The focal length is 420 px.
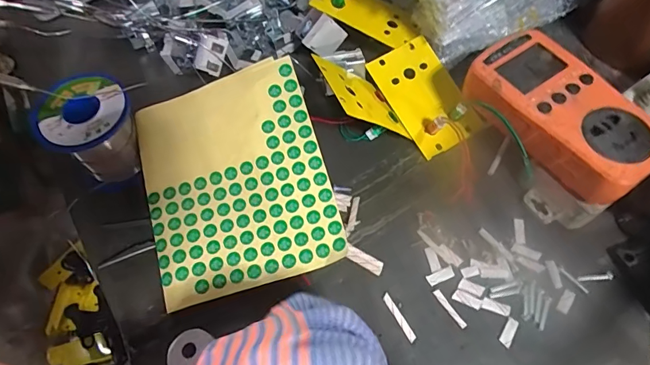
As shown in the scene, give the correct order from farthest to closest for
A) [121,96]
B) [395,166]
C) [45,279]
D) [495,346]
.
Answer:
[45,279]
[395,166]
[121,96]
[495,346]

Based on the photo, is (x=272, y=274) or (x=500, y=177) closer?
(x=272, y=274)

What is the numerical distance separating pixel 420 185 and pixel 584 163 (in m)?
0.110

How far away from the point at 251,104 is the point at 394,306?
0.175m

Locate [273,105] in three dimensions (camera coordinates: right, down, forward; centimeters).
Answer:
(-3.8, -5.6, 31.0)

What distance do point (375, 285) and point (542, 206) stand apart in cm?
13.8

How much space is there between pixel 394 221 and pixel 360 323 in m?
0.127

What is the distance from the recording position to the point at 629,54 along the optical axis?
0.367 metres

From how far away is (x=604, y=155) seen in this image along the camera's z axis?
26.0cm

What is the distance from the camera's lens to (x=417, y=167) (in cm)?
34.0

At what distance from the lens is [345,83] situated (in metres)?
0.313

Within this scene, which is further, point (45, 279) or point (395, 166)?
point (45, 279)

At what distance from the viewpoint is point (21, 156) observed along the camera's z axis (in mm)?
1390

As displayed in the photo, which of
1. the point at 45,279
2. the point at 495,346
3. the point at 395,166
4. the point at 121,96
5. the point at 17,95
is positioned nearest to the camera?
the point at 495,346

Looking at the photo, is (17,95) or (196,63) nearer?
(196,63)

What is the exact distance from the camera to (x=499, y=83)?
28.8 centimetres

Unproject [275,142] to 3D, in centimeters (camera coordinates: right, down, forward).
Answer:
(-3.6, -2.9, 30.6)

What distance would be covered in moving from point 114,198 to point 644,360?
0.384 m

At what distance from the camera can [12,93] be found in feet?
4.992

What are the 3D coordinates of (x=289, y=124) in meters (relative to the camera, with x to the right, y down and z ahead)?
(-0.026, -0.042, 0.308)

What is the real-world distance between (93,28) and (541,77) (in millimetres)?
393

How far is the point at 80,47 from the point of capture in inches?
17.66

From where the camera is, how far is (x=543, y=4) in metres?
0.381
